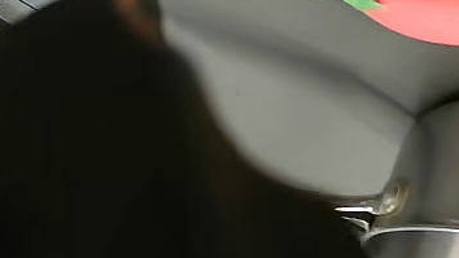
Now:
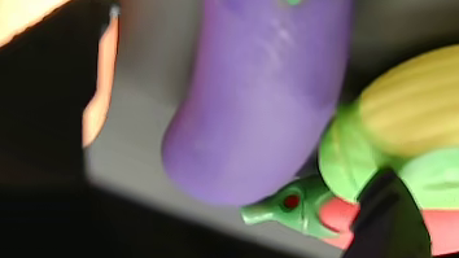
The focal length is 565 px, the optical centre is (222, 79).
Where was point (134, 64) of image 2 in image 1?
out of view
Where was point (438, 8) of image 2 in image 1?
out of view
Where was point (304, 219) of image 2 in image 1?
out of view
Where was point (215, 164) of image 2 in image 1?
out of view
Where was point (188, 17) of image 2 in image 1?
out of view
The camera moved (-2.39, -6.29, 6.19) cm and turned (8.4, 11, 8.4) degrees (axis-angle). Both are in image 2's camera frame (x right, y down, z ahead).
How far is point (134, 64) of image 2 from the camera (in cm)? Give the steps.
Match in image 1: out of view, so can't triangulate
Depth by eye ≈ 19.9 cm
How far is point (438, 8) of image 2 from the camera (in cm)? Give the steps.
Match in image 1: out of view, so can't triangulate
Depth by eye ≈ 15.4 cm
